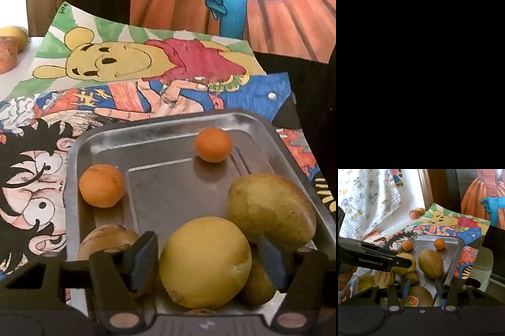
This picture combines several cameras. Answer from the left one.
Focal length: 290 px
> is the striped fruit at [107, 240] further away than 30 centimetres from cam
No
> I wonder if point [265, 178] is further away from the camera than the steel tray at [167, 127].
No
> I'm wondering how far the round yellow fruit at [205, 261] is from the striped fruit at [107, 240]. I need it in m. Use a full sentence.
The distance of the striped fruit at [107, 240] from the round yellow fruit at [205, 261] is about 0.059 metres.
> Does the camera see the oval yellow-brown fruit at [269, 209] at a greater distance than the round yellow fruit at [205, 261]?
Yes
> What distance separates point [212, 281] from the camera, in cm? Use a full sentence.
Point [212, 281] has a depth from the camera of 14.3 centimetres.
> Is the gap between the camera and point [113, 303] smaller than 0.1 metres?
Yes
